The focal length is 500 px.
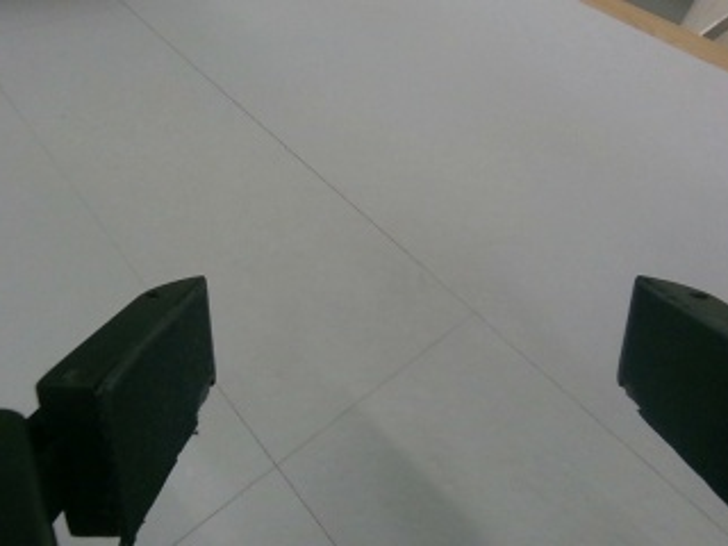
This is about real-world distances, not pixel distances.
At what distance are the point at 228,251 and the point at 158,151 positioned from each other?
7.3 cm

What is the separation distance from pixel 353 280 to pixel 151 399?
0.13m

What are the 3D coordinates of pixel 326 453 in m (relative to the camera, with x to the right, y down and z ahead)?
(-0.012, 0.057, 0.156)

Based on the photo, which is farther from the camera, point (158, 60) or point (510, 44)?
point (510, 44)

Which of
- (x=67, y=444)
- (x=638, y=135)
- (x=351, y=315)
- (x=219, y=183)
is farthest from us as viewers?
(x=638, y=135)

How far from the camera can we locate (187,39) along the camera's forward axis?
30.0 cm

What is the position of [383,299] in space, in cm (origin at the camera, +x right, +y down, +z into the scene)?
(0.8, 1.0, 19.6)

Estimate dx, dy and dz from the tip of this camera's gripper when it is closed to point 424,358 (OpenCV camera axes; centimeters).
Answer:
(1.2, 2.5, 6.9)

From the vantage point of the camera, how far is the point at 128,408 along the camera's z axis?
0.07m

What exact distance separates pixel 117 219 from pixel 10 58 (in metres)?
0.15

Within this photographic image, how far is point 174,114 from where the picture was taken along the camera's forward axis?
255 mm

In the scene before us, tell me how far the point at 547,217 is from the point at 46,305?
8.35 inches

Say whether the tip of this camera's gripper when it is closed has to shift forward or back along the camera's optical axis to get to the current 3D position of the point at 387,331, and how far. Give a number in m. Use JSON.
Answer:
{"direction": "forward", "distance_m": 0.074}

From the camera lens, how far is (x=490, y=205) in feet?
0.77

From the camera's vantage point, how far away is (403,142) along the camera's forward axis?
258 mm

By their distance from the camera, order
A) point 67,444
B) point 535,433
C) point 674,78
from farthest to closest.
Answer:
point 674,78 > point 535,433 > point 67,444

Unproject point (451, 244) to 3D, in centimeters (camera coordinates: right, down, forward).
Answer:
(3.8, -1.2, 21.7)

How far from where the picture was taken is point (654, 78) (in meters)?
0.33

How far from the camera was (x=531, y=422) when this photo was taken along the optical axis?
169 millimetres

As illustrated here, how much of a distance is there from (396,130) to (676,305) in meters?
0.20

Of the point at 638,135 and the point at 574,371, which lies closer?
the point at 574,371

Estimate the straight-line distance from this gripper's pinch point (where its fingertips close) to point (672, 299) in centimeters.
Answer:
5.2

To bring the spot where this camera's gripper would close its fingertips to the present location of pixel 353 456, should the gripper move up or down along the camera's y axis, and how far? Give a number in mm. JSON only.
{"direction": "down", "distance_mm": 52}

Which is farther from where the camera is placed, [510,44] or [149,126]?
[510,44]

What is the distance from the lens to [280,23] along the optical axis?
322 millimetres

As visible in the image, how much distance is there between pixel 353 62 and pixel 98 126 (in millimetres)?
148

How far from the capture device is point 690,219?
24.0cm
